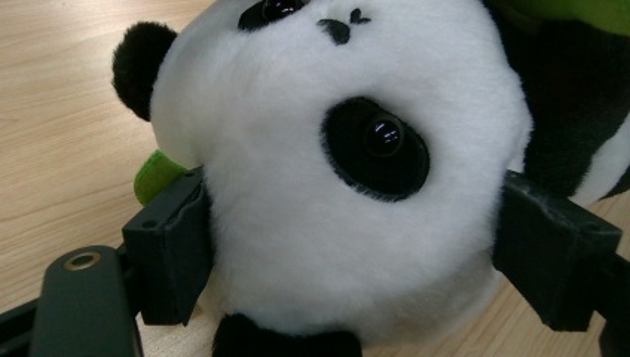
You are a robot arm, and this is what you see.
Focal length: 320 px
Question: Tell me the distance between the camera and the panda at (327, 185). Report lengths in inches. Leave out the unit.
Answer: 2.8

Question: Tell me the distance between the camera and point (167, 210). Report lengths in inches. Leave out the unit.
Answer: 2.7

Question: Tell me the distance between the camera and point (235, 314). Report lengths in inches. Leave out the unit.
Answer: 2.9

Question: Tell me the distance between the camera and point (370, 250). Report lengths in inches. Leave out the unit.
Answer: 2.9

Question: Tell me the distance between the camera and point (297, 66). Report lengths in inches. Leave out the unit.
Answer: 2.7

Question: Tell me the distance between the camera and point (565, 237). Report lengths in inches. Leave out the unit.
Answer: 2.4

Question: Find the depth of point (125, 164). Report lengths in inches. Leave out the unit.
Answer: 6.4

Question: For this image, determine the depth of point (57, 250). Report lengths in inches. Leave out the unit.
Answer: 5.2

